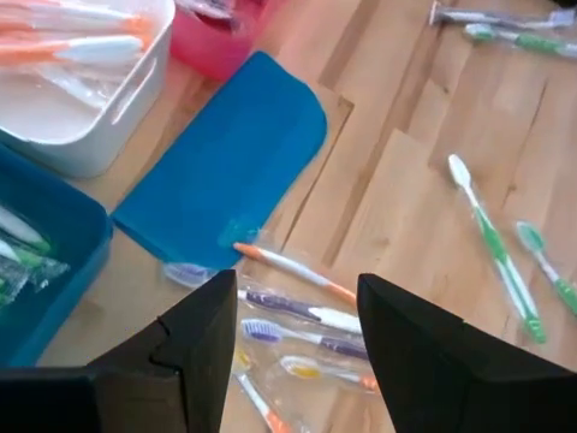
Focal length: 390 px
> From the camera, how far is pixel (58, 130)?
~11.4 in
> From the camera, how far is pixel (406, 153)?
~14.9 in
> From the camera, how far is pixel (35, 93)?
~11.5 in
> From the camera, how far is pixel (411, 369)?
~3.1 in
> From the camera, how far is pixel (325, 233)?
~13.1 in
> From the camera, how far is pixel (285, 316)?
~11.8 in
